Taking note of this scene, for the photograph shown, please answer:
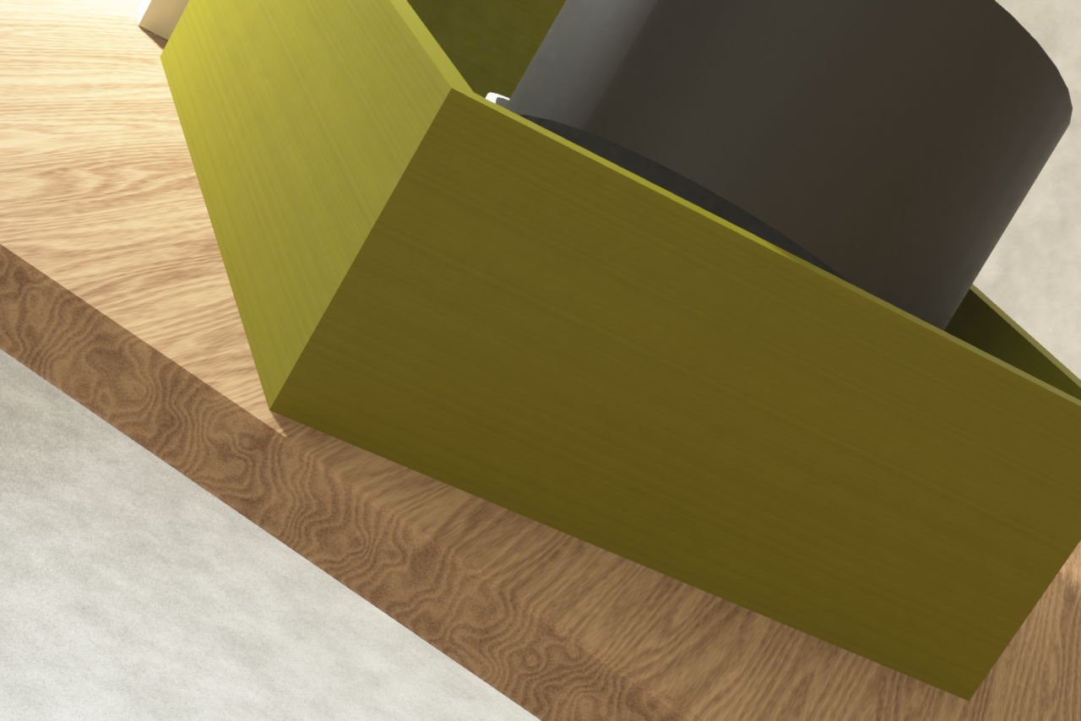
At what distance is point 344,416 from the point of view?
68.9 centimetres

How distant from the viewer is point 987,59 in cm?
76.8

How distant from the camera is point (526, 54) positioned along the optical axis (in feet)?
3.50

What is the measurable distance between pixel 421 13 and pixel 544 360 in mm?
391

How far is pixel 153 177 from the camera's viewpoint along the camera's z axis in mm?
844

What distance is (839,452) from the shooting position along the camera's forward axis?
0.74 metres

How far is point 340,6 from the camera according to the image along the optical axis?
0.79 m

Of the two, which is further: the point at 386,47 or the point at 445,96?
the point at 386,47

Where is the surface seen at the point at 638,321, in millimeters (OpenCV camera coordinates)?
(32, -13, 701)

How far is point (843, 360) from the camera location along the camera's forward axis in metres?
0.73

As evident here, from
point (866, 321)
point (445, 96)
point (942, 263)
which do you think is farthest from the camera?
point (942, 263)

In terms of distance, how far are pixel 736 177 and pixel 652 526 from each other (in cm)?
12.6

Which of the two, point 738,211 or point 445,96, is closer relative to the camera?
point 445,96

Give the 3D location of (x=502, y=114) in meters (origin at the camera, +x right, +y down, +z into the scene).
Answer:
(-0.012, -0.076, 0.659)

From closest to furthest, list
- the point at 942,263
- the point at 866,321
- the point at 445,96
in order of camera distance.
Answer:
the point at 445,96
the point at 866,321
the point at 942,263

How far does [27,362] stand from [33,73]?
0.779ft

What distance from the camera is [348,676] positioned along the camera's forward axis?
2577mm

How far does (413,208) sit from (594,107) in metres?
0.13

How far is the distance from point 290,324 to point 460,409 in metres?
0.06

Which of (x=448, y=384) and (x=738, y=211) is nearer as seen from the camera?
(x=448, y=384)

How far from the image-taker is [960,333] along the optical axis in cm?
88.2

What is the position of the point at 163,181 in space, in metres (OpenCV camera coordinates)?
(-0.151, -0.072, 0.847)

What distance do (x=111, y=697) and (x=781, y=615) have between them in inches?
62.45
